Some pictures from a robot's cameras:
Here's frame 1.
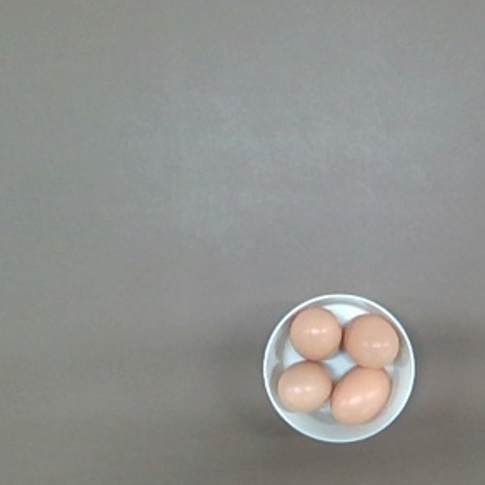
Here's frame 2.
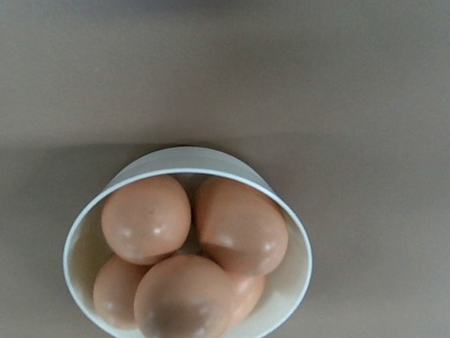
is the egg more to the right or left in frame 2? Left
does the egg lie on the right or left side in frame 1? Right
